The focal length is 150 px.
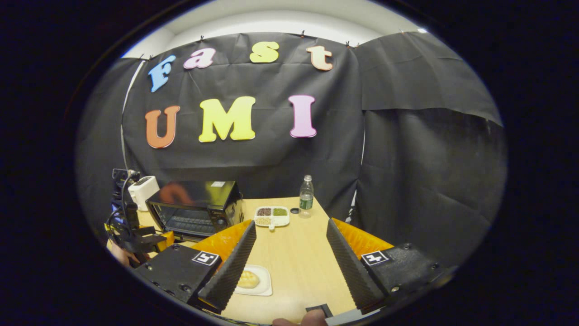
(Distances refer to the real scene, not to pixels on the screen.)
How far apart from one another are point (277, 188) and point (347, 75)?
103.9 cm

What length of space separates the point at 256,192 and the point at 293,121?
0.53 metres

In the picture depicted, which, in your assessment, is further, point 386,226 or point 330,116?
point 330,116

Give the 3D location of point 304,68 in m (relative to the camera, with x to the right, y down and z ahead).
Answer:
(0.092, -0.746, 0.756)

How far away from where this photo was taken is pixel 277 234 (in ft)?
1.59

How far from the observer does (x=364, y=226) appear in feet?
2.77

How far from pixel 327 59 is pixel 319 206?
3.718 feet

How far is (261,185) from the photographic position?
2.787 feet

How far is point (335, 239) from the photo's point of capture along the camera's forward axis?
0.366ft

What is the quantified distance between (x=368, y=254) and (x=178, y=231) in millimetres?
573

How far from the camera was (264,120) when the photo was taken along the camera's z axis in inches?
31.05

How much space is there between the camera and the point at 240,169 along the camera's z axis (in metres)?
0.80

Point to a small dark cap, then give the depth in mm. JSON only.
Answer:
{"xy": [294, 210], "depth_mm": 637}

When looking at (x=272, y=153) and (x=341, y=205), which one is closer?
(x=272, y=153)

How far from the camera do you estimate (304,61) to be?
74.3 cm

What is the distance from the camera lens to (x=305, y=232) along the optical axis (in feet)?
1.63

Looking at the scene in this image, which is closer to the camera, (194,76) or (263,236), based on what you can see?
(263,236)

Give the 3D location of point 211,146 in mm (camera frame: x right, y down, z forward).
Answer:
(-457, -130, 741)
